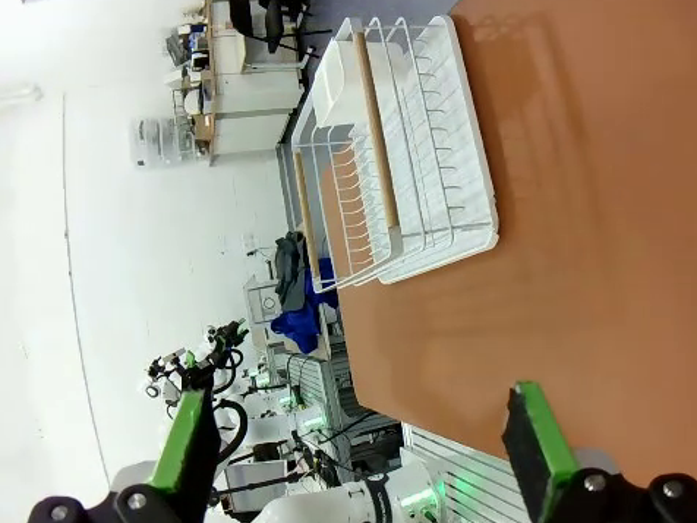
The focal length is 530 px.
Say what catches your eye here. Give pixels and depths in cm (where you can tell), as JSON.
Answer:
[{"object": "rack", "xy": [413, 157]}, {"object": "table", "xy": [647, 157], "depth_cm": 38.4}]

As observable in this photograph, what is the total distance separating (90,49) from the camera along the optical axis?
4.37 metres

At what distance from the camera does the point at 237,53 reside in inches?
174.90

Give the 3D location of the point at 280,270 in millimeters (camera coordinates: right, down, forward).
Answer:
(-311, 40, 2418)

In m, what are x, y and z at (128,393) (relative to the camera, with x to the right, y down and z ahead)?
(-2.181, 1.286, 4.836)

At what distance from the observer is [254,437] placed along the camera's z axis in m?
2.11

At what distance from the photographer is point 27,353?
448.0 centimetres

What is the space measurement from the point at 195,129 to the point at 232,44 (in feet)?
3.56

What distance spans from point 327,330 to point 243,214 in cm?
364.9

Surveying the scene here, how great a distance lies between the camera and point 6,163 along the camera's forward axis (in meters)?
4.59

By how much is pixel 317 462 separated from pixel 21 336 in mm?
3692

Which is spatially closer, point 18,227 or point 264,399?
point 264,399

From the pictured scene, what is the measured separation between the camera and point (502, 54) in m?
0.56

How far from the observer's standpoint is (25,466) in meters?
4.30

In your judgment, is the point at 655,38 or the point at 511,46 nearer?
the point at 655,38

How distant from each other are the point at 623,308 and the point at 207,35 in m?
4.86

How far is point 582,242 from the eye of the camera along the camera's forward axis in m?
0.48

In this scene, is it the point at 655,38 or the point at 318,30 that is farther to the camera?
the point at 318,30
